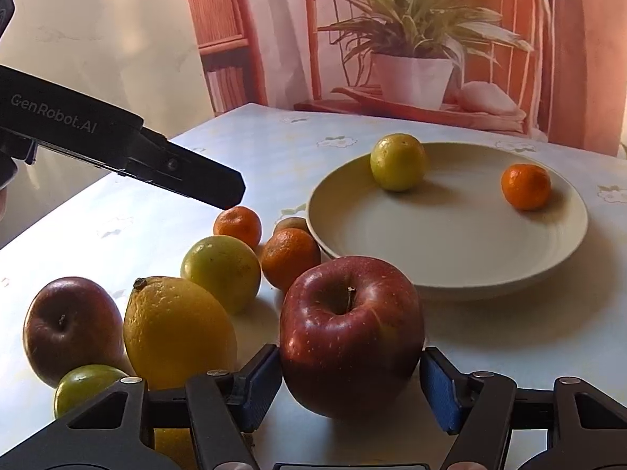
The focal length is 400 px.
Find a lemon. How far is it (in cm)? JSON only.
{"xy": [179, 333], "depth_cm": 16.2}
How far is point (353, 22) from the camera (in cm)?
55.8
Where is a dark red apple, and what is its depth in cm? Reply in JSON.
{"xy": [72, 327], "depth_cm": 16.6}
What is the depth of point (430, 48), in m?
0.519
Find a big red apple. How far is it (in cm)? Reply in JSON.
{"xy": [351, 333], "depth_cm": 11.6}
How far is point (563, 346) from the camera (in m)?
0.185
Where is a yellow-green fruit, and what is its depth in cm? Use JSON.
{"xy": [397, 161], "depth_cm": 29.9}
